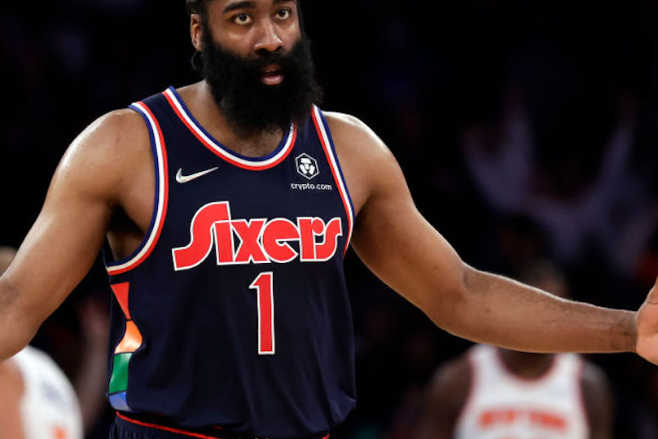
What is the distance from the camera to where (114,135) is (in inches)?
282

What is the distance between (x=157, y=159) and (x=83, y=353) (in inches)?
473

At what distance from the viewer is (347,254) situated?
21973 mm

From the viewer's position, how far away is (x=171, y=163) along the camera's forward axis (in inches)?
282

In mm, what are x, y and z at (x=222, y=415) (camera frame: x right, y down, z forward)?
(-243, 448, 7011)

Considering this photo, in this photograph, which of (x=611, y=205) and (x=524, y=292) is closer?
(x=524, y=292)

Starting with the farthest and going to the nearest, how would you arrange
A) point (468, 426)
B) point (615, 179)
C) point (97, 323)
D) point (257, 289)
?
point (615, 179), point (97, 323), point (468, 426), point (257, 289)

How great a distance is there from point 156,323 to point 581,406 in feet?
20.2

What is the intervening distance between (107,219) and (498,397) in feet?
19.4

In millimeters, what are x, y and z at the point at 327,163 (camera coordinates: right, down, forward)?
(-3, -137, 7476)

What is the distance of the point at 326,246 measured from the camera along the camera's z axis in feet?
23.7

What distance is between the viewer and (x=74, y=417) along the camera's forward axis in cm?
1242

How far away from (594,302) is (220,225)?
39.7 ft

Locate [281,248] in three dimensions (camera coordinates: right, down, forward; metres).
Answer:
(-0.11, 0.07, 7.08)

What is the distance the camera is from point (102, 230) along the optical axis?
7171 mm

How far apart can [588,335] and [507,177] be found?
13494 millimetres

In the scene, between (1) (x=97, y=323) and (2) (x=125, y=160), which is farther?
(1) (x=97, y=323)

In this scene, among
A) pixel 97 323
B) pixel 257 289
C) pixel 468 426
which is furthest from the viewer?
pixel 97 323

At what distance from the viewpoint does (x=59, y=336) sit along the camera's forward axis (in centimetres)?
1949

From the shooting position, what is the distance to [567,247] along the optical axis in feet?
67.1

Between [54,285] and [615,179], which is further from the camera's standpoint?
[615,179]

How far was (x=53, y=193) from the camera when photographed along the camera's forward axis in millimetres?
7157

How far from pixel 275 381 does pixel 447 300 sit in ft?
2.87
